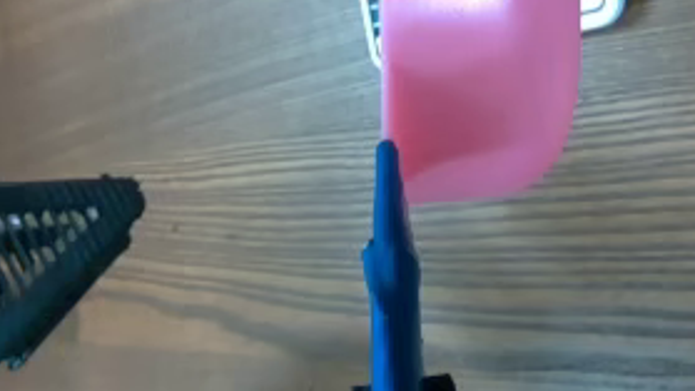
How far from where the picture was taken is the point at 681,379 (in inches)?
15.13

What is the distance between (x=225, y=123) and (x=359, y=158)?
0.13 metres

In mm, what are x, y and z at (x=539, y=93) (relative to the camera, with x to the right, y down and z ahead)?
(32, -17, 131)

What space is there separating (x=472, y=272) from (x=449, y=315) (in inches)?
1.22

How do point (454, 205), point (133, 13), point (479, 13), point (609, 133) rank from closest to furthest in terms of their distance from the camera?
1. point (479, 13)
2. point (609, 133)
3. point (454, 205)
4. point (133, 13)

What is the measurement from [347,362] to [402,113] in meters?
0.41

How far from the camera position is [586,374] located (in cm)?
41.7

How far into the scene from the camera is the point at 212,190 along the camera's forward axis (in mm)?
600

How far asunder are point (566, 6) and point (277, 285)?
17.76 inches

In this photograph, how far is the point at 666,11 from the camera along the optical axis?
0.37 meters

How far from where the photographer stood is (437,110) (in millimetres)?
131

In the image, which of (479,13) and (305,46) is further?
(305,46)

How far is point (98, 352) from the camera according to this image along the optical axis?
716mm

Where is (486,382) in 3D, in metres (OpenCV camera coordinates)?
(0.081, 0.106, 0.459)

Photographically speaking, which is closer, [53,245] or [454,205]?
[53,245]

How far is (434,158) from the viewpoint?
0.13 metres

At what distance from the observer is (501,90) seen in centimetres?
13.0

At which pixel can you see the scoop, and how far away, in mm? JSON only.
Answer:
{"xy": [477, 8], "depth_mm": 127}
